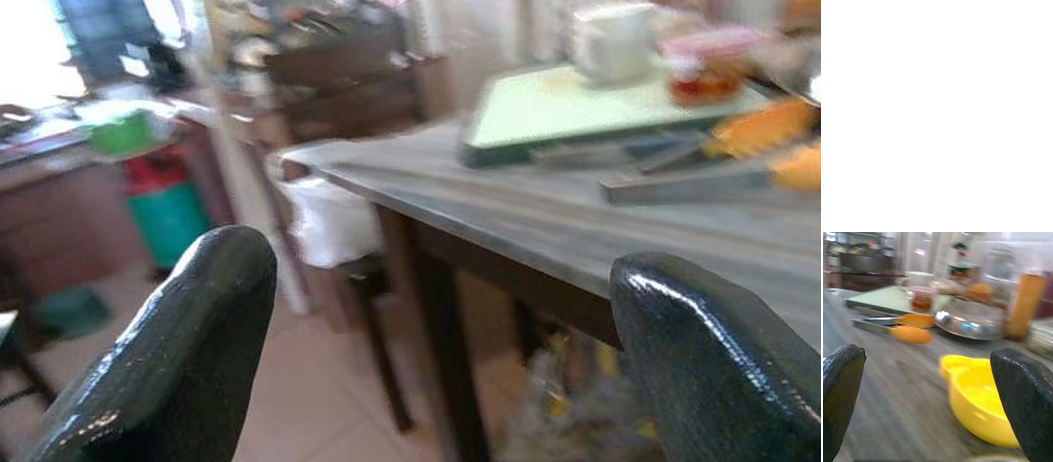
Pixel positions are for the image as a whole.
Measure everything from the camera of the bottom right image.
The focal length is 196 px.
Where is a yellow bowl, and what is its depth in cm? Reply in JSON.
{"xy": [980, 407], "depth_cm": 17.0}
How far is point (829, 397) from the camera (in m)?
0.063
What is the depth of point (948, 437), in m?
0.203
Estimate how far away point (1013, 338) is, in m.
0.478
